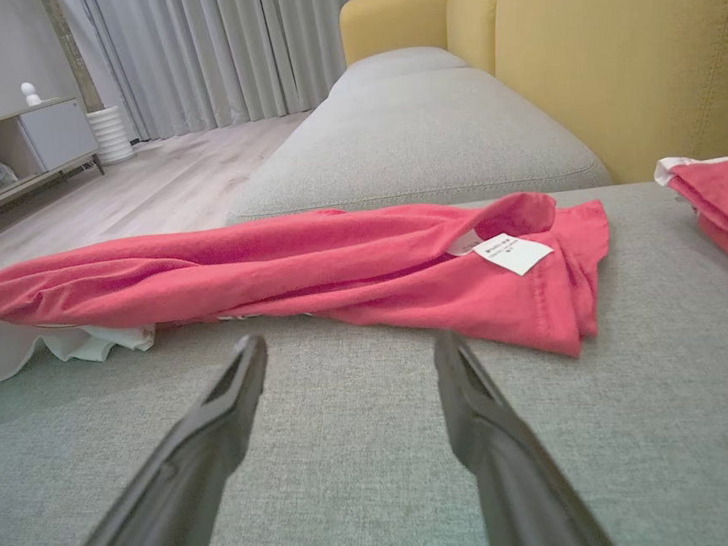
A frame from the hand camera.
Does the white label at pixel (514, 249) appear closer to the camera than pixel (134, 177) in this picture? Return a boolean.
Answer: True
